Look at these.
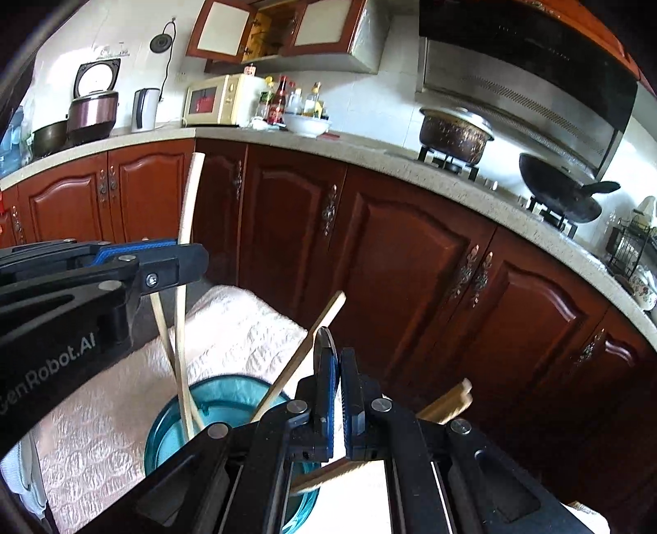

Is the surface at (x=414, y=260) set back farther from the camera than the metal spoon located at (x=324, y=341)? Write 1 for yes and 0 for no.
1

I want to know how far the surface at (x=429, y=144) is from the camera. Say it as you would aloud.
six hundred forty-eight millimetres

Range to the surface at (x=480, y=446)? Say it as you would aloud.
fifty-six millimetres

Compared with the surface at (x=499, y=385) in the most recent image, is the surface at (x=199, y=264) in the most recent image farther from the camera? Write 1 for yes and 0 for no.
0

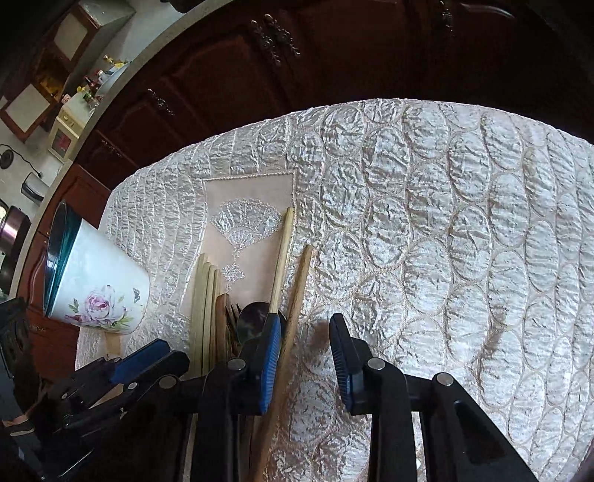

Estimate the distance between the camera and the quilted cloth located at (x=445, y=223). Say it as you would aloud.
one hundred sixteen millimetres

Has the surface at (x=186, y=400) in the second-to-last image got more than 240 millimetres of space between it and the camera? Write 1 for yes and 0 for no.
0

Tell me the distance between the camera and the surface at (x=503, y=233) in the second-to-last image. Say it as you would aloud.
four hundred sixty-five millimetres

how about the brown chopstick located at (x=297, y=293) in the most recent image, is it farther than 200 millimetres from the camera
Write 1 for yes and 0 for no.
0

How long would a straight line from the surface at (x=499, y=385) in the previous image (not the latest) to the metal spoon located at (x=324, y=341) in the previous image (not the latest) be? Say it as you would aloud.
seven hundred thirty-four millimetres

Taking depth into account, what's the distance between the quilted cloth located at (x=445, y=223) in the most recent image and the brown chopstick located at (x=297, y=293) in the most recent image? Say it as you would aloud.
one hundred three millimetres

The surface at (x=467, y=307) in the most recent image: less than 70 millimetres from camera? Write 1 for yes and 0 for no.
0

